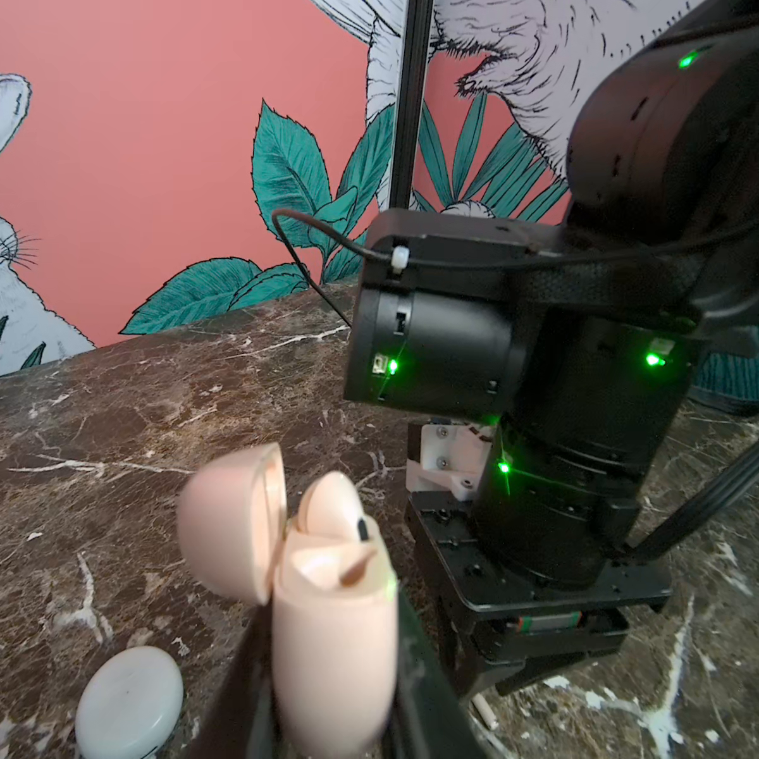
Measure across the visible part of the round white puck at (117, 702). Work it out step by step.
True size ≈ 4.9 cm
Opposite edges: (79, 702), (182, 702)
Size in the image = 182 − 79 = 103 px
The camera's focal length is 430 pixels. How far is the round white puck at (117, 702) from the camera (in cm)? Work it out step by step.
Distance = focal length × true size / size in the image = 430 × 4.9 / 103 = 20.5 cm
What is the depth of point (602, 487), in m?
0.154
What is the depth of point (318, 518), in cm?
8.2
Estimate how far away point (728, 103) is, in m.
0.102
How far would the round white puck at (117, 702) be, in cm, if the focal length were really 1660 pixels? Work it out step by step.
Distance = focal length × true size / size in the image = 1660 × 4.9 / 103 = 79.0 cm
